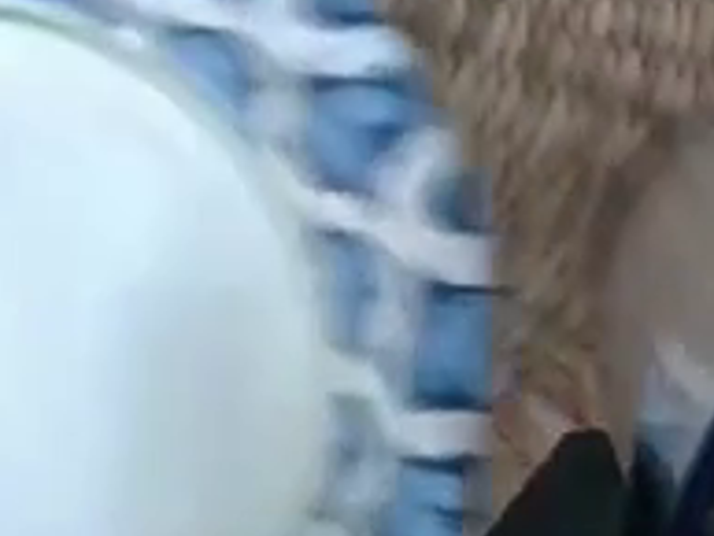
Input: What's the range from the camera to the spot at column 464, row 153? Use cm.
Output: 22.2 cm.
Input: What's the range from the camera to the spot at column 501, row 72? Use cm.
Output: 22.1 cm.
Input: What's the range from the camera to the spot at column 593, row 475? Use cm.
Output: 9.2 cm.
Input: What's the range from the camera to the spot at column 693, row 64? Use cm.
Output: 22.0 cm.
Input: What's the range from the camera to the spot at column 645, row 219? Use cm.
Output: 20.6 cm.
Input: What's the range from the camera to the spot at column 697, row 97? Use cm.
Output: 22.0 cm.
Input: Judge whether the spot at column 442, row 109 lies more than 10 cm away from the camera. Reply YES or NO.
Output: YES.
